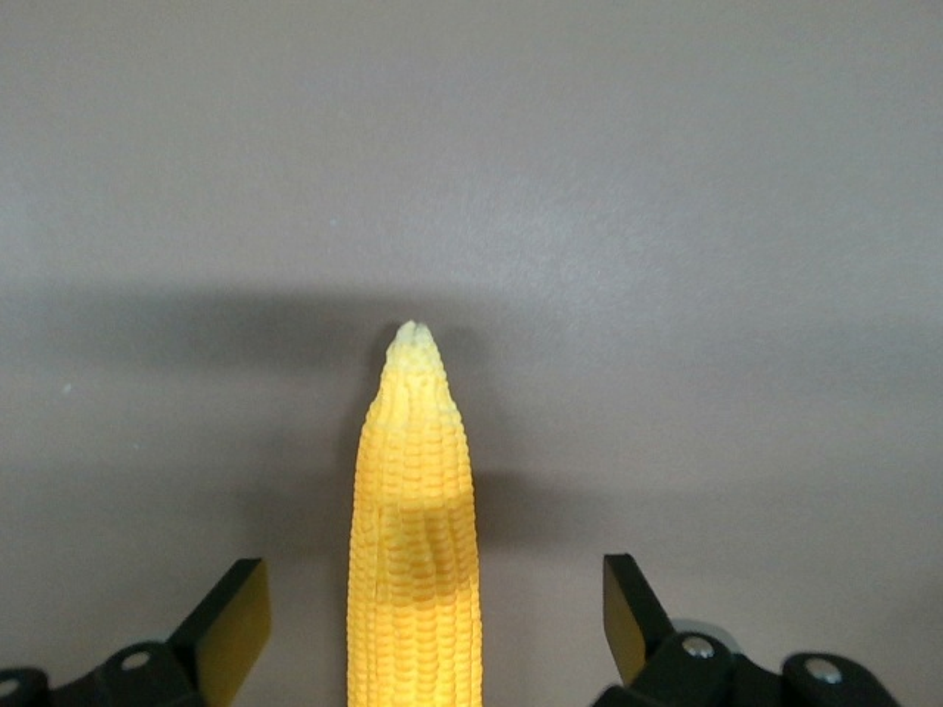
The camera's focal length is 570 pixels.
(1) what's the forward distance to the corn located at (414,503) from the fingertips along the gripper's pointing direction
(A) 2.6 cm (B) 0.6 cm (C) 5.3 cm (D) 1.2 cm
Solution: (A) 2.6 cm
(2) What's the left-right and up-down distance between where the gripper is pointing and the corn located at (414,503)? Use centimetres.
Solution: 0.9 cm left, then 0.8 cm up.
